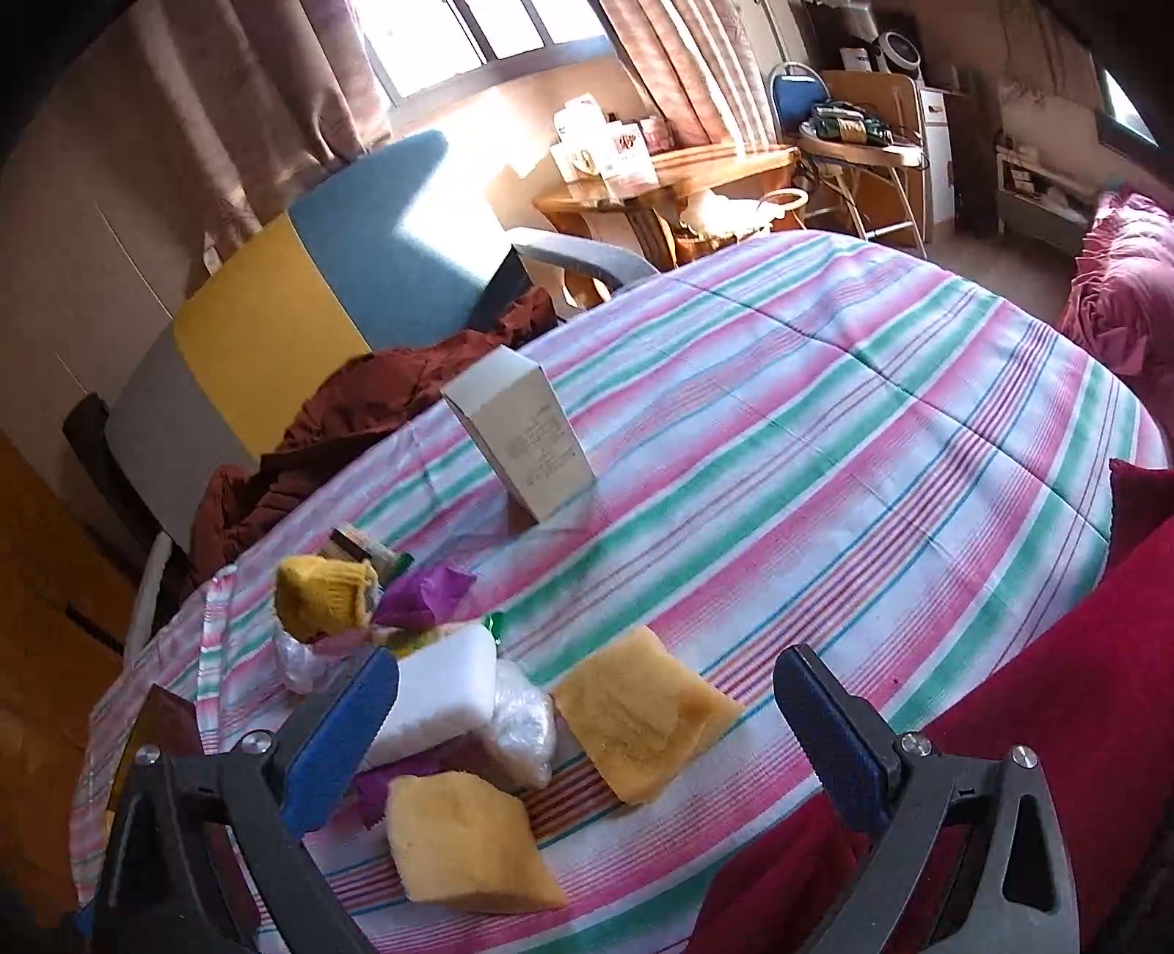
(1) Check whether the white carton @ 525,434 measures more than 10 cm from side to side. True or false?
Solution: False
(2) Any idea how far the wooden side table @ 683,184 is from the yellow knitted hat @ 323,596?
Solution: 91.3 cm
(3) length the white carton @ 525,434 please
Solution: 10.8 cm
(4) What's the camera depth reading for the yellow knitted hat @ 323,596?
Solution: 21.5 cm
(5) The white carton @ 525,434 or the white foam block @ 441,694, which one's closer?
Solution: The white foam block
